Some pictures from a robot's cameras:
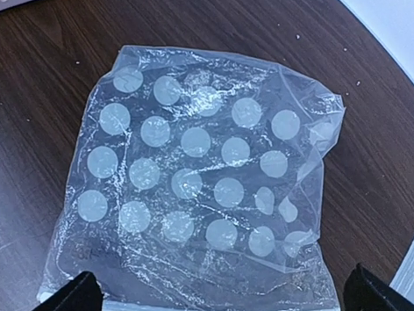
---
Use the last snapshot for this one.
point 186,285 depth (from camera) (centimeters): 26.1
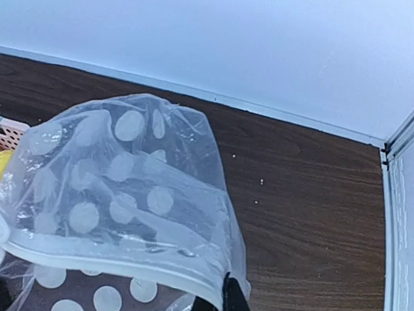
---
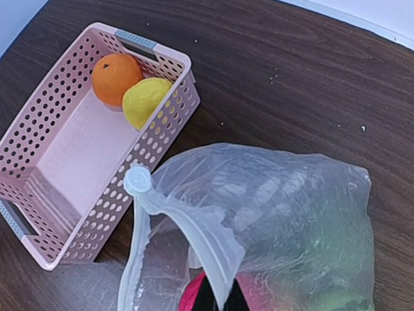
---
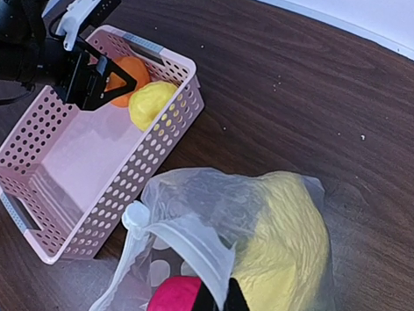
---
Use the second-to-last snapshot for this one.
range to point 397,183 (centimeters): 30.2
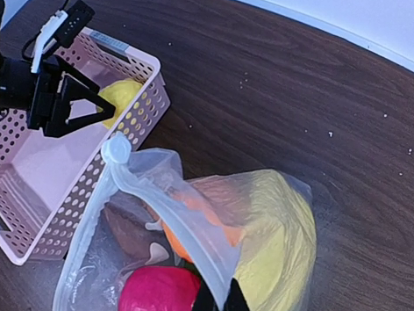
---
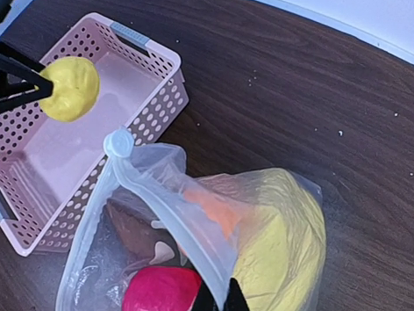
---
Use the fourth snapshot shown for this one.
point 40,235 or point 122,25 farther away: point 122,25
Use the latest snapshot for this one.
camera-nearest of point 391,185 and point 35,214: point 391,185
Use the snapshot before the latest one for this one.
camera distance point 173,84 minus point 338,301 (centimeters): 13.4
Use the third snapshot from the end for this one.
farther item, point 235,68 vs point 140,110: point 235,68
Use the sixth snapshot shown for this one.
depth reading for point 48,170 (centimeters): 40.5
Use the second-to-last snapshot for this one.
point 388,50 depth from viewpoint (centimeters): 37.8
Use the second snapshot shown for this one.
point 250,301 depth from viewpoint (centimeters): 34.6
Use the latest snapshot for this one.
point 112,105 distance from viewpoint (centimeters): 42.1
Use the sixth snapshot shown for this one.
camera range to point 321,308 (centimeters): 27.9
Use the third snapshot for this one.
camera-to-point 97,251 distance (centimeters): 35.3
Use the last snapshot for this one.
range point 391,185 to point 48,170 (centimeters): 46.7
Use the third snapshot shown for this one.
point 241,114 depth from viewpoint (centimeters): 38.2
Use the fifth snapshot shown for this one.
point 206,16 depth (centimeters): 45.7
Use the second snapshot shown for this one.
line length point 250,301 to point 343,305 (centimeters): 13.2
